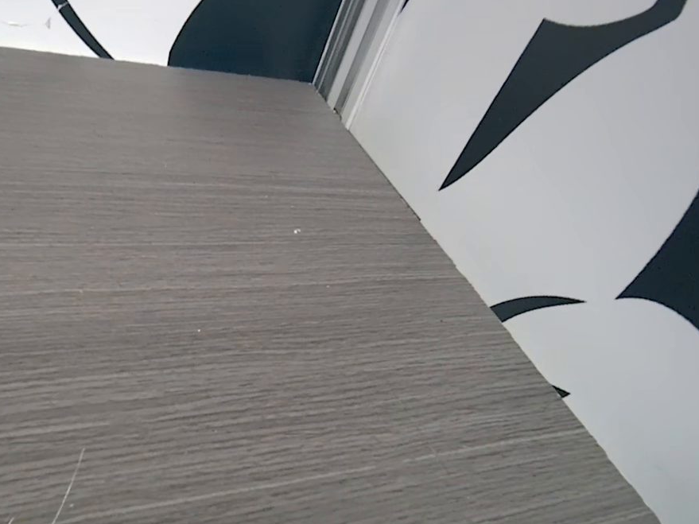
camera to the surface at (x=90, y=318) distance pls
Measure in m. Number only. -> 0.200
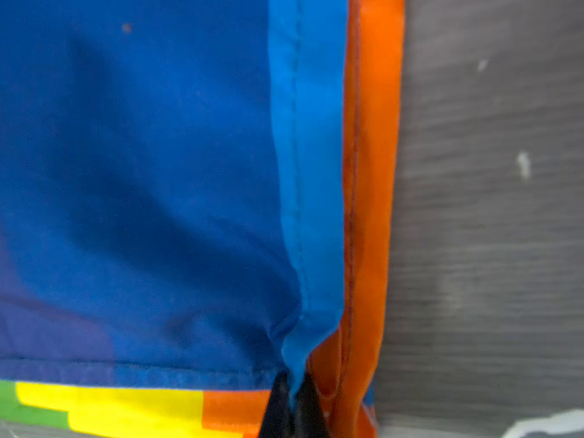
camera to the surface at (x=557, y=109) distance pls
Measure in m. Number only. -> 0.062
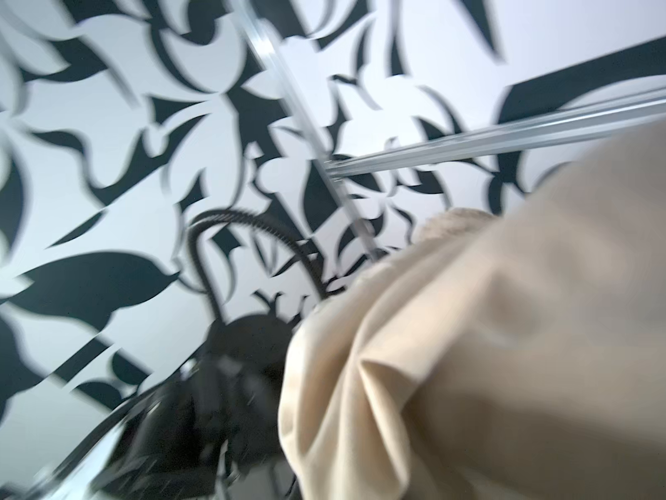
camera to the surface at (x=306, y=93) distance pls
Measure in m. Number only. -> 0.699
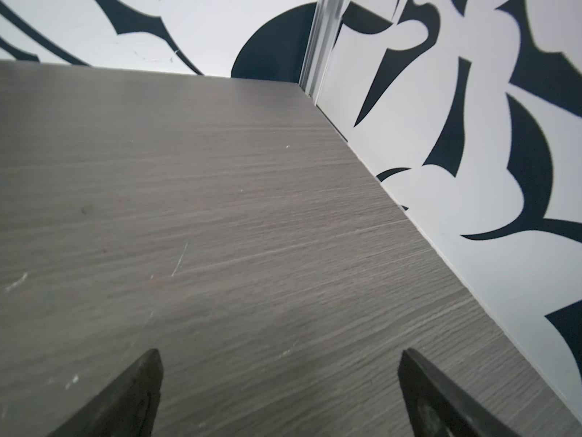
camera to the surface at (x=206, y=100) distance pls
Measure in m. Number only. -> 0.336
